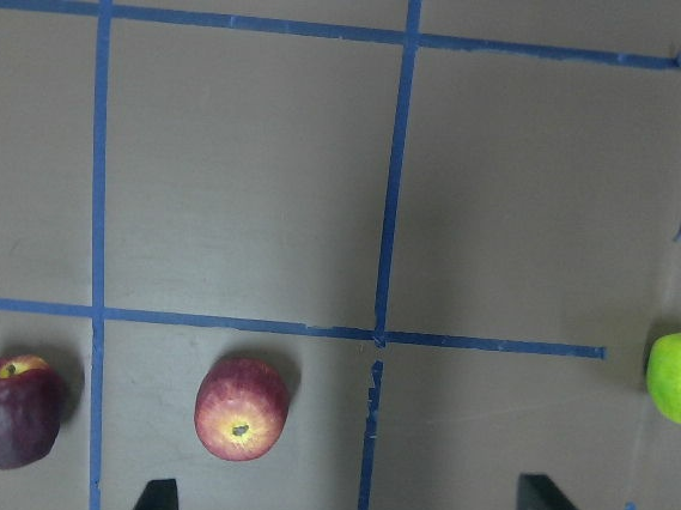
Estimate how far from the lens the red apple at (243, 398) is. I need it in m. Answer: 0.418 m
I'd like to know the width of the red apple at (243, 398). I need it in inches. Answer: 2.8 in
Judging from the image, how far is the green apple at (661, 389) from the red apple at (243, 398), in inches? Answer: 12.8 in
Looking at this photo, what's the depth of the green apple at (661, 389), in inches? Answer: 17.1 in
